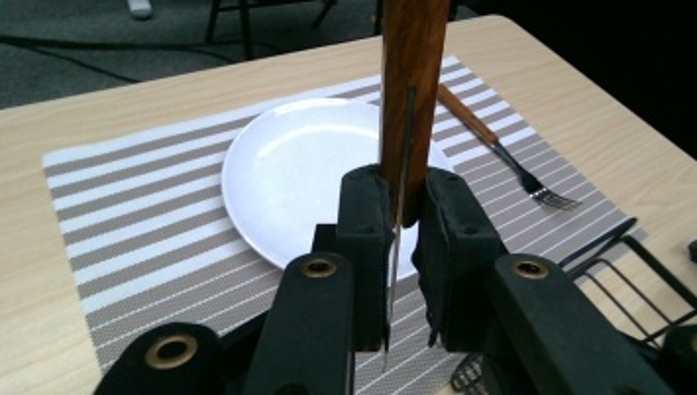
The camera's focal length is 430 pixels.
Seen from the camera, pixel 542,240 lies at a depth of 0.373 meters.
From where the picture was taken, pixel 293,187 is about 0.361 meters away.
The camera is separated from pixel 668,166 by 0.464 meters.
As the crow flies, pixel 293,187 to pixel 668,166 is 0.422 meters.
